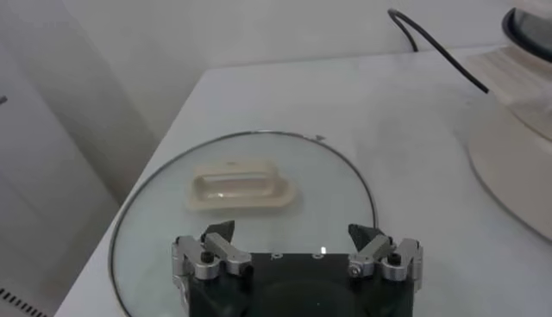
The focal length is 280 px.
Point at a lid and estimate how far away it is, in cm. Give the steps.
Pixel: (302, 226)
Edge pixels: (109, 260), (356, 169)
Size in pixels = √((356 − 109)² + (260 − 169)²) = 263 px
Actual size ≈ 28.8 cm
Depth = focal length × actual size / size in pixels = 280 × 28.8 / 263 = 30.7 cm
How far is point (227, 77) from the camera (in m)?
0.584
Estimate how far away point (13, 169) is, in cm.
47.5
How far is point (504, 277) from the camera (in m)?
0.235
